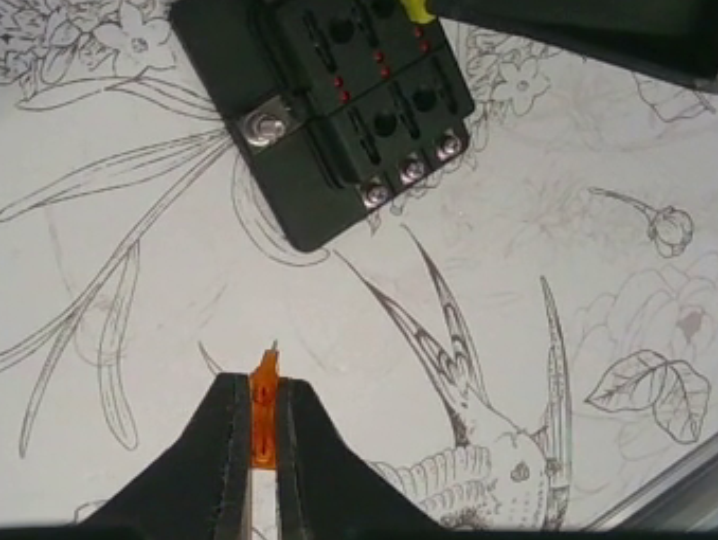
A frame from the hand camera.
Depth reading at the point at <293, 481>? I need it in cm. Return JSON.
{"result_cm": 9.4}

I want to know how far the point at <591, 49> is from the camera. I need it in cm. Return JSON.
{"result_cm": 22.7}

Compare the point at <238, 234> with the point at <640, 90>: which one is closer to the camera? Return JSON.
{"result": "point at <238, 234>"}

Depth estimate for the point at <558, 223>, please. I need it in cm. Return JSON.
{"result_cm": 31.2}

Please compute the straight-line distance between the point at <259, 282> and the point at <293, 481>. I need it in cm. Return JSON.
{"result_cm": 17.4}

